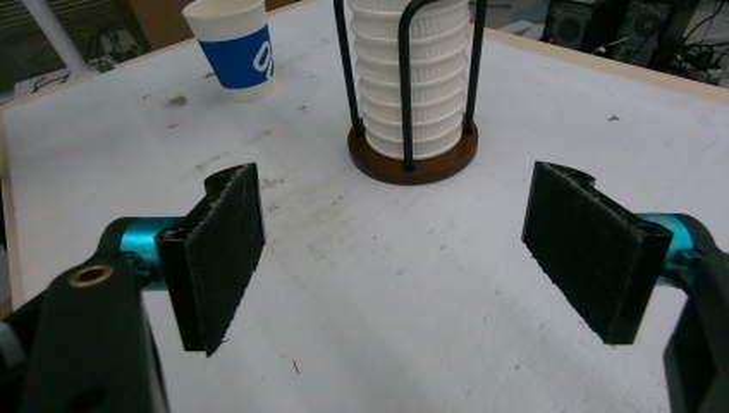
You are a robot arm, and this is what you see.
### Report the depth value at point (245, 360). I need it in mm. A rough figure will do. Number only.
198

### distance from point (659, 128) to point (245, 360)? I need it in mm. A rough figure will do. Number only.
349

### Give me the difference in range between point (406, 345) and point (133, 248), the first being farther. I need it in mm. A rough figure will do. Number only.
116

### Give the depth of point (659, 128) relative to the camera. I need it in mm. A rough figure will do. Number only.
299

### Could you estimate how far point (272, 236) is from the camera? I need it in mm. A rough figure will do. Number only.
259

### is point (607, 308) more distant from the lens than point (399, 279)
No.

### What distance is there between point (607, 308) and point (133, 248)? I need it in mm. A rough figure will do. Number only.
101

